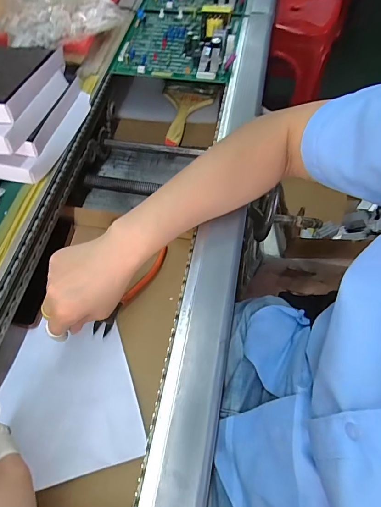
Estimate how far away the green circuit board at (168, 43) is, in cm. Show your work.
Edge pixels: (122, 42), (235, 53)
Actual size ≈ 17.8 cm
Size in the image = √((235 - 122)² + (53 - 42)²) = 114 px
Focal length ≈ 340 px
Distance from the camera = focal length · actual size / size in the image = 340 · 17.8 / 114 = 53.1 cm
